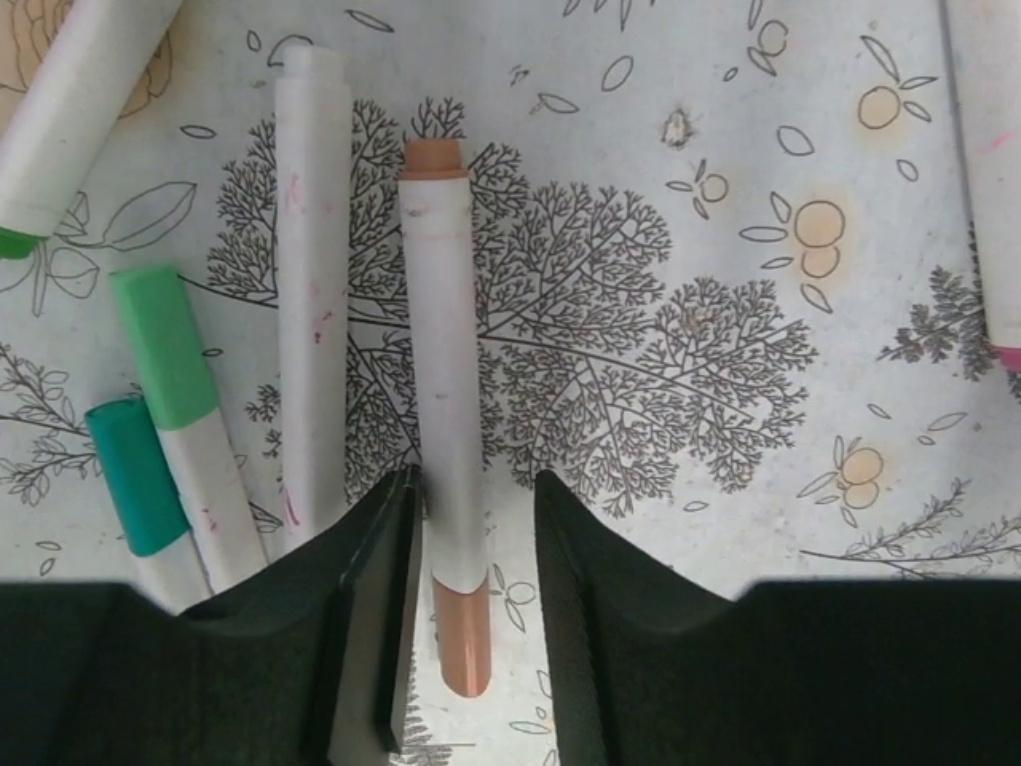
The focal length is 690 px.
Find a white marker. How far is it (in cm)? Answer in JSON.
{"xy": [313, 102], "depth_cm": 11.6}
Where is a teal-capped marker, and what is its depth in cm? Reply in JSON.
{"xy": [120, 426], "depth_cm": 13.3}
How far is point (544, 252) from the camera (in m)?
0.14
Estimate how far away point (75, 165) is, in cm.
11.9
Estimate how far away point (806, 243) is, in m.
0.14
